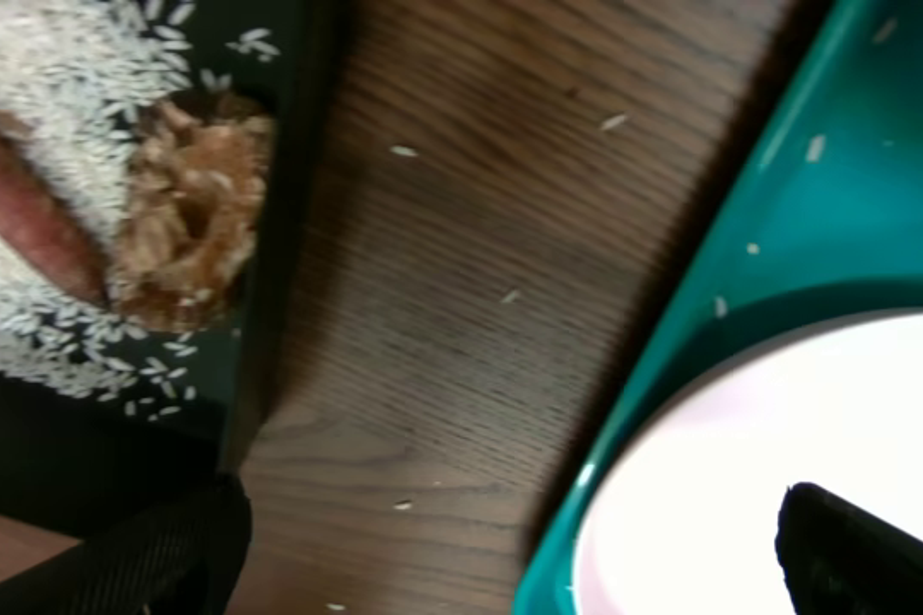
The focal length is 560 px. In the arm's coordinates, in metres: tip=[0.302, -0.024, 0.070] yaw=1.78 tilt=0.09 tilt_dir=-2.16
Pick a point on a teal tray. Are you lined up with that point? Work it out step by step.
Teal tray: at (896, 224)
Where the gripper would land: (530, 323)
Offset right in the image: about 0.096 m
Offset up in the image: about 0.034 m
Image right, in the arm's axes = (cos(yaw), sin(yaw)) = (cos(1.78), sin(1.78)) = (-0.208, 0.978)
Image up, in the arm's axes = (-sin(yaw), cos(yaw)) = (-0.978, -0.208)
Move = offset right * image right + offset up * image up = 0.096 * (-0.208, 0.978) + 0.034 * (-0.978, -0.208) = (-0.053, 0.087) m
Goal = tip + move = (0.302, -0.024) + (-0.053, 0.087) = (0.249, 0.063) m
Distance to move = sqrt((-0.053)^2 + 0.087^2) = 0.102 m
Lined up (within 0.02 m)? 0.102 >= 0.02, so no
